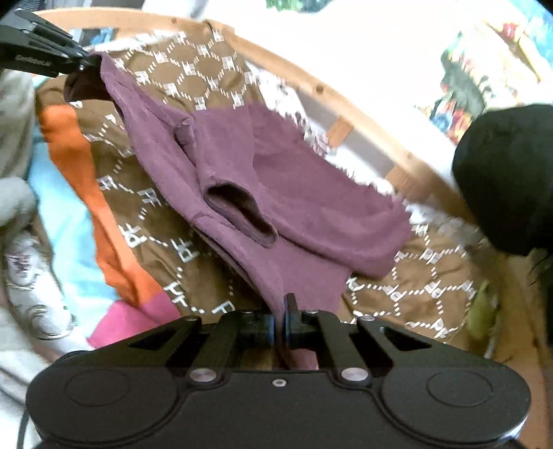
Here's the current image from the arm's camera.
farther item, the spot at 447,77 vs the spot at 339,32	the spot at 339,32
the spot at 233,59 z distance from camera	52 centimetres
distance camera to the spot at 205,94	49 centimetres
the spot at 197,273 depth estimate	30 centimetres
